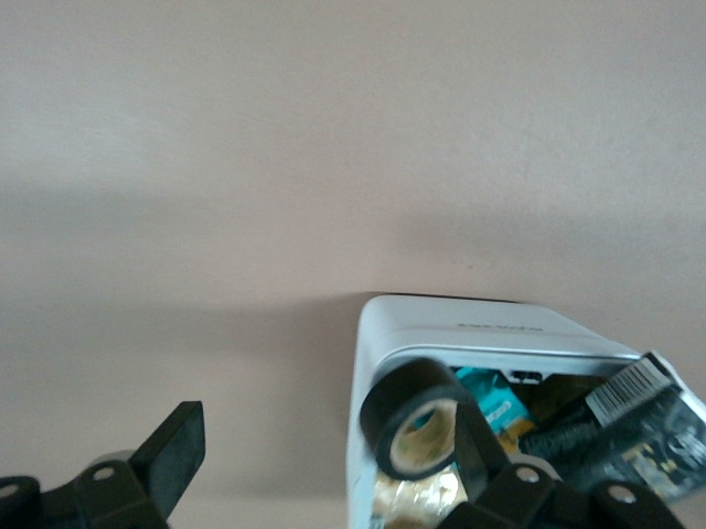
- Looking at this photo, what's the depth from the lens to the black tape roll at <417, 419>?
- Looks like 17.9 cm.
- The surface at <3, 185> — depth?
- Approximately 28.0 cm.
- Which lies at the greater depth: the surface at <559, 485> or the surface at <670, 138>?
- The surface at <670, 138>, I'd say.
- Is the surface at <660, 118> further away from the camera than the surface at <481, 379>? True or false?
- true
